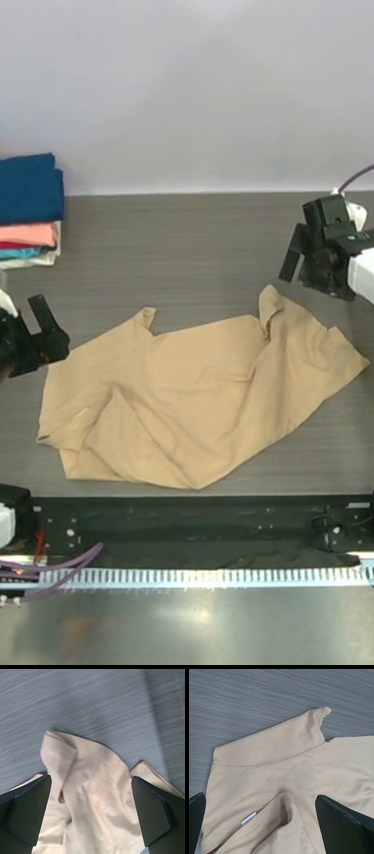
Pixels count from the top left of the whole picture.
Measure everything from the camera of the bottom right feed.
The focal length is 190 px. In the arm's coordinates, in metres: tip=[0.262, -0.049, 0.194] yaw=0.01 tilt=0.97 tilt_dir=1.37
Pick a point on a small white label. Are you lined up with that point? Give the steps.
Small white label: pixel (248, 819)
Going straight down, the gripper lands at: (231, 790)
Offset right in the image ≈ 0.030 m
Offset up in the image ≈ -0.049 m
Image right, in the arm's axes = (cos(yaw), sin(yaw)) = (cos(0.01), sin(0.01)) = (1.000, 0.010)
Image up, in the arm's axes = (-sin(yaw), cos(yaw)) = (-0.010, 1.000)
Move = offset right * image right + offset up * image up = 0.030 * (1.000, 0.010) + (-0.049) * (-0.010, 1.000) = (0.030, -0.049) m
Target = tip + move = (0.262, -0.049) + (0.030, -0.049) = (0.292, -0.098) m
Length of the move = sqrt(0.030^2 + (-0.049)^2) = 0.057 m
Lined up (within 0.02 m)? 0.057 >= 0.02, so no
